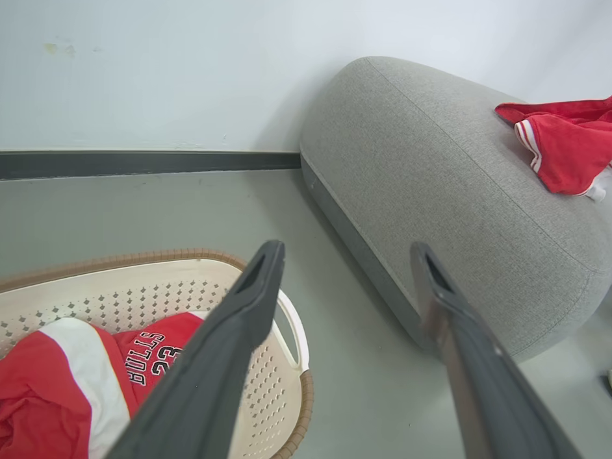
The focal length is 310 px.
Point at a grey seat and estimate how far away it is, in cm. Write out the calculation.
Pixel: (419, 174)
Edge pixels: (309, 114), (595, 308)
Size in pixels = sqrt((595 - 309)**2 + (308 - 114)**2) = 346 px
Physical size ~ 53.4 cm
Depth = focal length * physical size / size in pixels = 310 * 53.4 / 346 = 47.8 cm
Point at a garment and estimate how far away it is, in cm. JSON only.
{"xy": [584, 133], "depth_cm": 39.4}
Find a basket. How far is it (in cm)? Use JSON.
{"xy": [119, 292], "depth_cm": 31.3}
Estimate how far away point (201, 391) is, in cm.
6.1
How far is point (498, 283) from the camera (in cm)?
39.9
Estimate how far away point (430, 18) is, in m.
0.611
